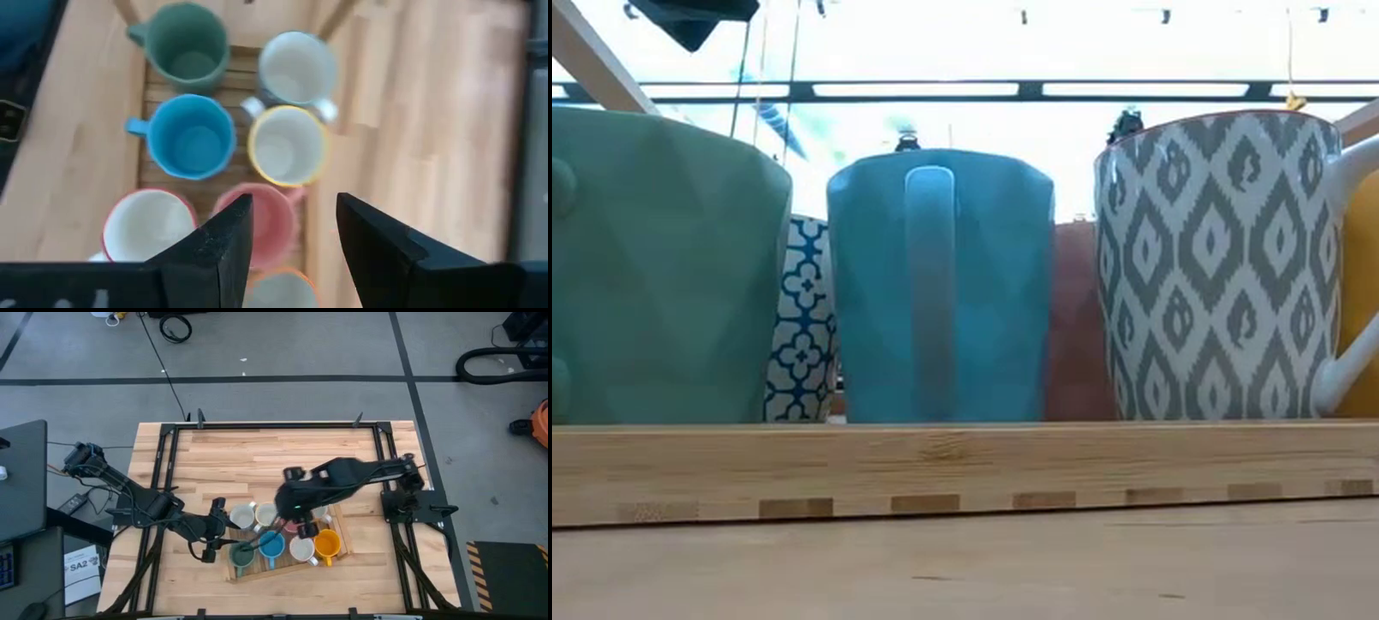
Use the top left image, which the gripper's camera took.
The image puts the white mug at <295, 63> at a depth of 33.7 cm.
The real width of the white mug at <295, 63> is roughly 8.6 cm.
